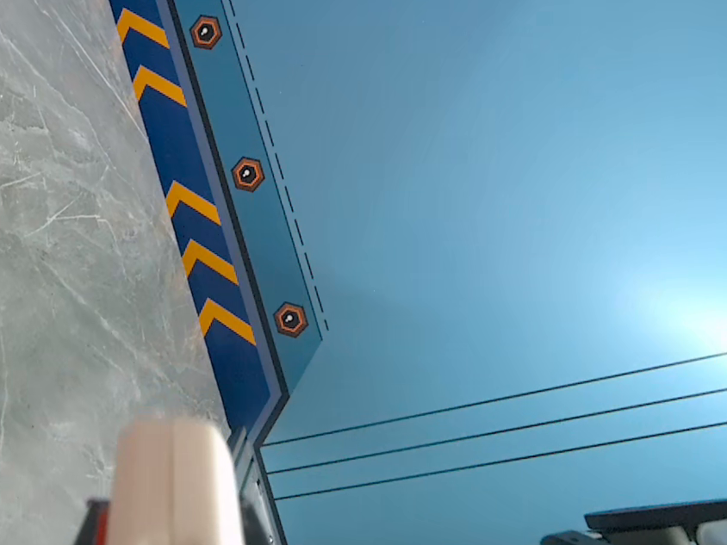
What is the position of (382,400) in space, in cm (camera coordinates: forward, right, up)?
(84.4, 1.3, -15.7)

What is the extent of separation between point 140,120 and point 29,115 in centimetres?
28.8

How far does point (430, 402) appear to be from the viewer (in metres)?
0.844

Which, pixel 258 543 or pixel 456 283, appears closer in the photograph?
pixel 258 543

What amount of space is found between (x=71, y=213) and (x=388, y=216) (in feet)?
1.460

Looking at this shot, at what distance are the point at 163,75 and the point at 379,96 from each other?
0.978ft

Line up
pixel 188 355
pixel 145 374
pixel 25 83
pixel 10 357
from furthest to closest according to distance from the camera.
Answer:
pixel 188 355
pixel 145 374
pixel 25 83
pixel 10 357

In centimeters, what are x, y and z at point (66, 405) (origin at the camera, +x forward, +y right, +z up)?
(39.1, -21.2, -9.3)

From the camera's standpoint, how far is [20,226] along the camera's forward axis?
1.221 ft

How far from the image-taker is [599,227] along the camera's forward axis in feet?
2.665

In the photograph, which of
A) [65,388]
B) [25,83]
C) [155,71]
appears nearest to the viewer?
[65,388]

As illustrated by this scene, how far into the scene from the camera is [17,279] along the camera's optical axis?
0.357 metres

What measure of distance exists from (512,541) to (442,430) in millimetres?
148

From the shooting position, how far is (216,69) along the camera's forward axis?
0.768 meters

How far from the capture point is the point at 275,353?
2.726 ft

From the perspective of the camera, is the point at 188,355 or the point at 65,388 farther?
the point at 188,355

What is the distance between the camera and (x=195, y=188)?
0.791 metres

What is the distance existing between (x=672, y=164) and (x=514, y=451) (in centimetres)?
36.8

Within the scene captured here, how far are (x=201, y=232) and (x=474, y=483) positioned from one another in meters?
0.465

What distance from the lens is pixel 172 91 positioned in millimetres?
769

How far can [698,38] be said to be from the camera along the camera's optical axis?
0.780 meters

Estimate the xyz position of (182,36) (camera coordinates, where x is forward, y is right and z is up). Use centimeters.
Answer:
(75.9, -24.8, 31.1)

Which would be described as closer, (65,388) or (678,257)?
(65,388)
